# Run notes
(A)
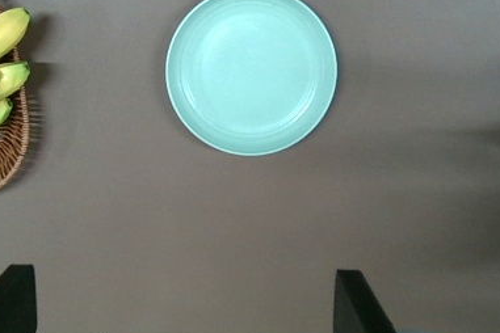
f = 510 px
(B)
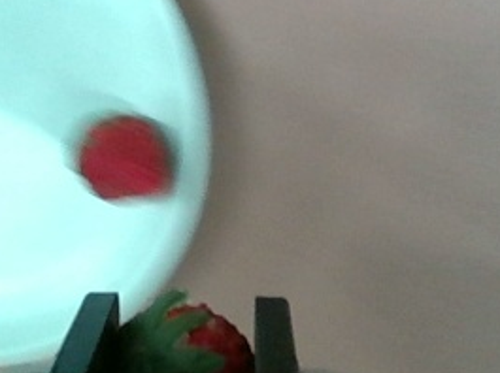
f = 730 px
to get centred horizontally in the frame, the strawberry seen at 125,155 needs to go right.
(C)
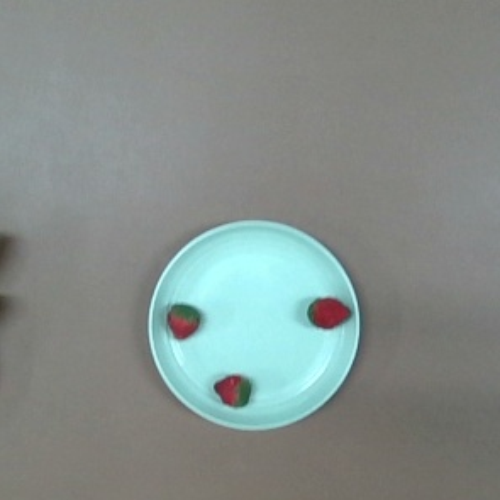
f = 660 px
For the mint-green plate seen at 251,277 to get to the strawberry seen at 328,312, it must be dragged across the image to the right.
